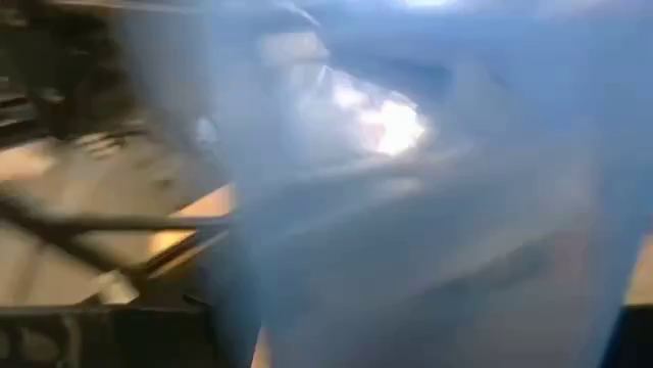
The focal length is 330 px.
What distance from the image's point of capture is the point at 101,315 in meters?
0.035

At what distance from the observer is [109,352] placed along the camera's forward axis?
0.038m
